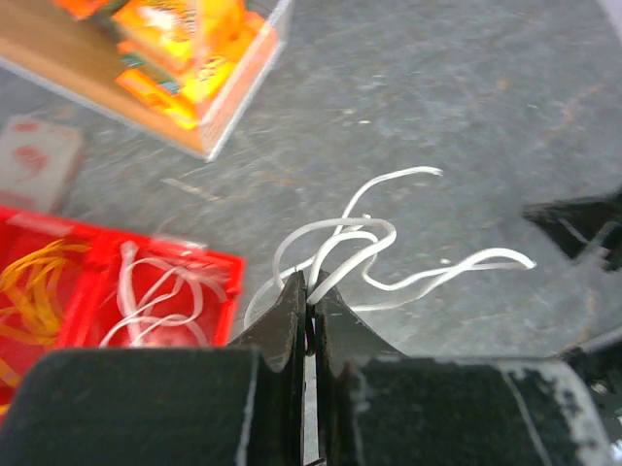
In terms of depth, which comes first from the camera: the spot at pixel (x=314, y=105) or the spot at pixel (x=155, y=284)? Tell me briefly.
The spot at pixel (x=155, y=284), I think.
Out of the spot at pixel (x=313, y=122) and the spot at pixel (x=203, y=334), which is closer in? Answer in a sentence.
The spot at pixel (x=203, y=334) is the nearer one.
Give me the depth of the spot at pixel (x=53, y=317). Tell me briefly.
14.2 inches or so.
